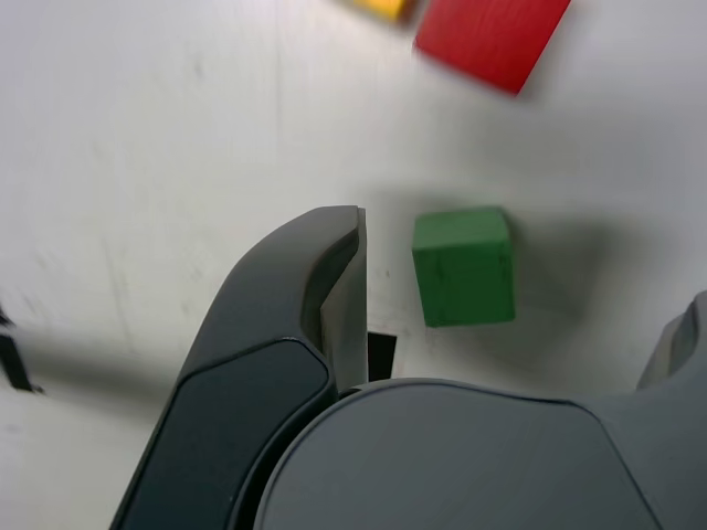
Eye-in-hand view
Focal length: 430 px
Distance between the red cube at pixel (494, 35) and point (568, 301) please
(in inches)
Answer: 5.3
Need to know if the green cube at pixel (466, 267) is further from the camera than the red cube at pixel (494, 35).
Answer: yes
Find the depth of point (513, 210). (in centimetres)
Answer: 19.8
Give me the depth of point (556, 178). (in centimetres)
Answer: 18.7
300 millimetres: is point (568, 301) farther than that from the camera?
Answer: no
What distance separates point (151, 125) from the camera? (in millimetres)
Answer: 213
